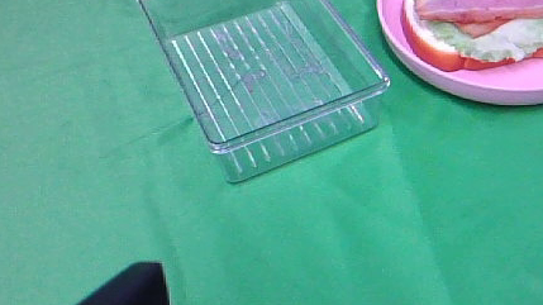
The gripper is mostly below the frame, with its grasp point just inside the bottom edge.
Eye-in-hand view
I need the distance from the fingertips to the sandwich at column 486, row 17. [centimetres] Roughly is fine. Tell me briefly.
Close to 42 centimetres.
